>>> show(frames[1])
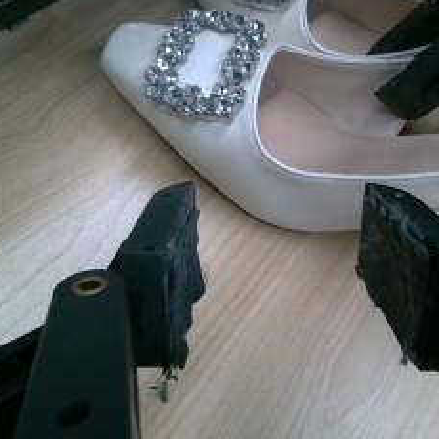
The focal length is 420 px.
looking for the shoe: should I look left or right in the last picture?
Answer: right
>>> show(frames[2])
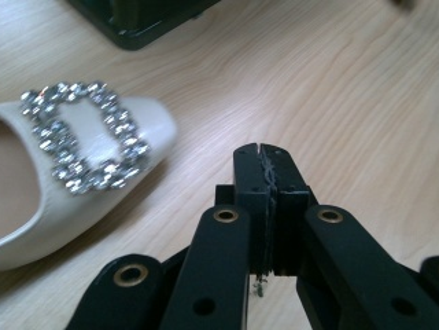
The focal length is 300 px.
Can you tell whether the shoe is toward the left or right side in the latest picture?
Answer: left
